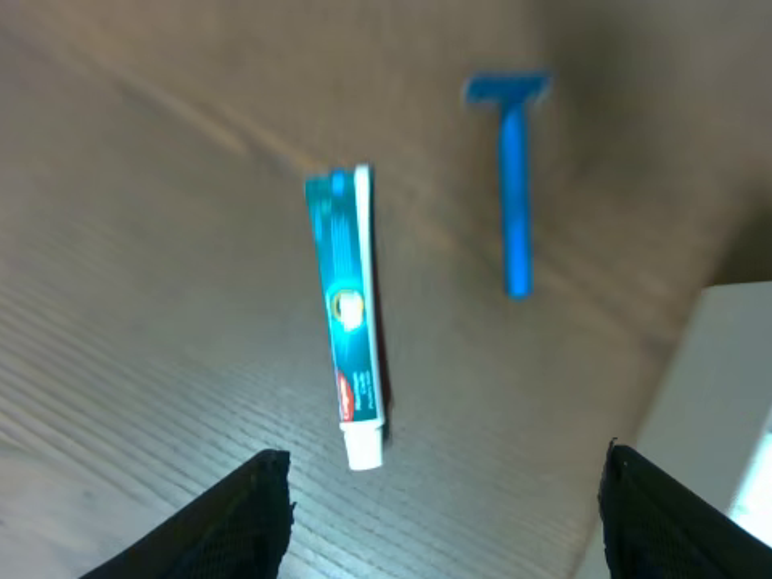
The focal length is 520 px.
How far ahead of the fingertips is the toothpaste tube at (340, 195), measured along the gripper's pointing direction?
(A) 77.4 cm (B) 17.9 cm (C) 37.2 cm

(B)

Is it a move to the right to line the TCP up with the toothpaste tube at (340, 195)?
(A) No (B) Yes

(A)

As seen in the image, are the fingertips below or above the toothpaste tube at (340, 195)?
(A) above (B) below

(B)

